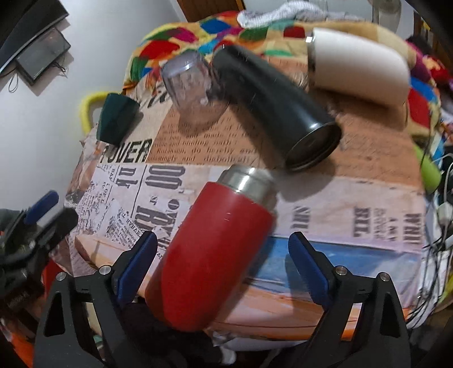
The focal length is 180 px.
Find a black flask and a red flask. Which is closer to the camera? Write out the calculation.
Black flask: pixel (272, 105), depth ≈ 12.5 cm
Red flask: pixel (209, 255), depth ≈ 9.8 cm
Comparison: 9.8 < 12.5
Closer: red flask
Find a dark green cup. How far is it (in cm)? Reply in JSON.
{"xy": [117, 119], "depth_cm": 24.5}
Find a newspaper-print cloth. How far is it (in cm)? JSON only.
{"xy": [340, 226], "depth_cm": 12.2}
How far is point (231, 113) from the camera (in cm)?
20.8
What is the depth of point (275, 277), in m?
0.126
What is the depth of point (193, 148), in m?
0.205
